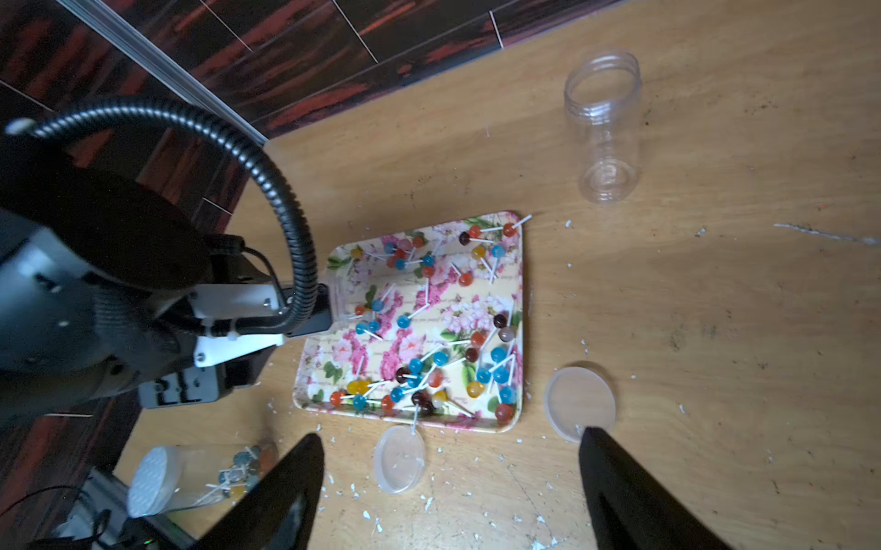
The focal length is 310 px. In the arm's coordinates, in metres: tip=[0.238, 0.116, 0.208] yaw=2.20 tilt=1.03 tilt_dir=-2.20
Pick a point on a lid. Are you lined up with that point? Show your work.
Lid: pixel (580, 403)
Spot straight below the gripper: (558, 451)
Offset right in the image ≈ 0.024 m
Offset up in the image ≈ 0.032 m
Image right, in the arm's axes = (cos(yaw), sin(yaw)) = (cos(2.20), sin(2.20)) = (-0.589, 0.808)
Image up, in the arm's axes = (-sin(yaw), cos(yaw)) = (-0.808, -0.589)
Move = offset right × image right + offset up × image up = 0.024 × (-0.589, 0.808) + 0.032 × (-0.808, -0.589) = (-0.040, 0.001) m
Target = tip + move = (0.238, 0.116) + (-0.040, 0.001) = (0.198, 0.117) m
Distance to move = √((-0.040)² + 0.001²) = 0.040 m
Lined up (within 0.02 m)? 0.040 ≥ 0.02, so no
